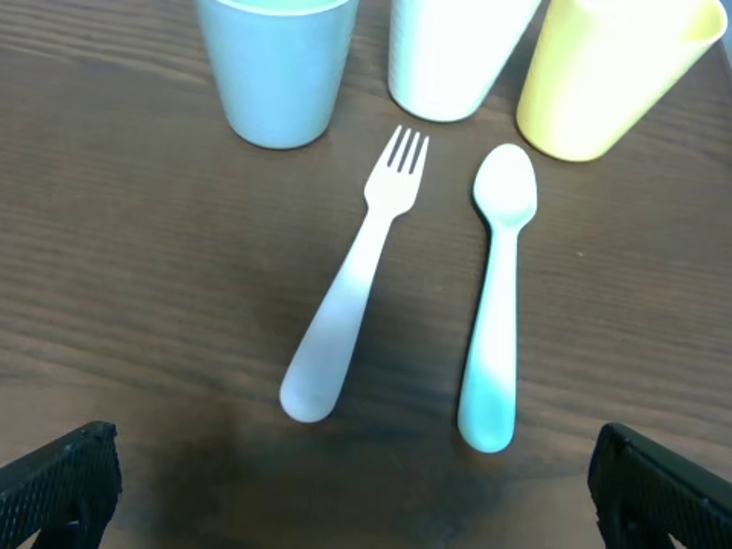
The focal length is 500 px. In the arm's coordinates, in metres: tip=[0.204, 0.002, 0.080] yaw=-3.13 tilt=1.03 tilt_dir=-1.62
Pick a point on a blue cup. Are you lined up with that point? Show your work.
Blue cup: at (278, 40)
Spot straight below the gripper: (314, 515)
Offset right in the picture ≈ -0.027 m
Offset up in the picture ≈ 0.161 m
Picture right, in the arm's axes = (cos(yaw), sin(yaw)) = (cos(-3.13), sin(-3.13)) = (-1.000, -0.012)
Picture up, in the arm's axes = (-sin(yaw), cos(yaw)) = (0.012, -1.000)
Move = offset right · picture right + offset up · picture up = -0.027 · (-1.000, -0.012) + 0.161 · (0.012, -1.000) = (0.029, -0.161) m
New position = tip + move = (0.204, 0.002) + (0.029, -0.161) = (0.233, -0.159) m
Length of the move = √(0.029² + (-0.161)²) = 0.164 m
Lined up (within 0.02 m)? 0.164 ≥ 0.02, so no
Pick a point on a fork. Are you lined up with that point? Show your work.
Fork: at (311, 383)
Spot straight below the gripper: (314, 515)
Offset right in the picture ≈ -0.003 m
Offset up in the picture ≈ 0.046 m
Picture right, in the arm's axes = (cos(yaw), sin(yaw)) = (cos(-3.13), sin(-3.13)) = (-1.000, -0.012)
Picture up, in the arm's axes = (-sin(yaw), cos(yaw)) = (0.012, -1.000)
Move = offset right · picture right + offset up · picture up = -0.003 · (-1.000, -0.012) + 0.046 · (0.012, -1.000) = (0.004, -0.046) m
New position = tip + move = (0.204, 0.002) + (0.004, -0.046) = (0.208, -0.044) m
Length of the move = √(0.004² + (-0.046)²) = 0.046 m
Lined up (within 0.02 m)? 0.046 ≥ 0.02, so no
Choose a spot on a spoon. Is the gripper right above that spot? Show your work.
Spoon: at (505, 189)
Spot straight below the gripper: (314, 515)
Offset right in the picture ≈ 0.089 m
Offset up in the picture ≈ 0.152 m
Picture right, in the arm's axes = (cos(yaw), sin(yaw)) = (cos(-3.13), sin(-3.13)) = (-1.000, -0.012)
Picture up, in the arm's axes = (-sin(yaw), cos(yaw)) = (0.012, -1.000)
Move = offset right · picture right + offset up · picture up = 0.089 · (-1.000, -0.012) + 0.152 · (0.012, -1.000) = (-0.087, -0.153) m
New position = tip + move = (0.204, 0.002) + (-0.087, -0.153) = (0.117, -0.151) m
Length of the move = √((-0.087)² + (-0.153)²) = 0.176 m
Lined up (within 0.02 m)? 0.176 ≥ 0.02, so no
